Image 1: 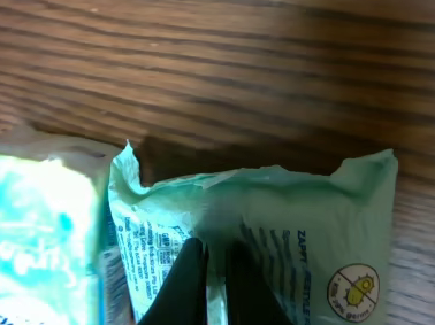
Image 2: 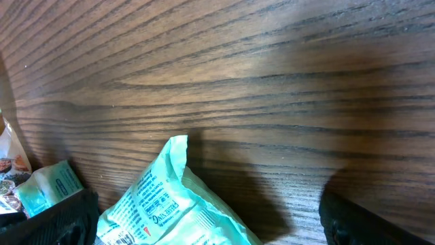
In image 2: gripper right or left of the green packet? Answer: right
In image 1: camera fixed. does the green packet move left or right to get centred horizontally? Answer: left
